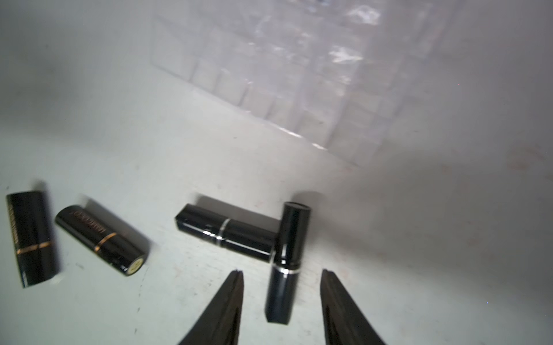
[request] The black lipstick at (292, 230): nearer than 2 cm to the end effector's fingertips?
[reply] No.
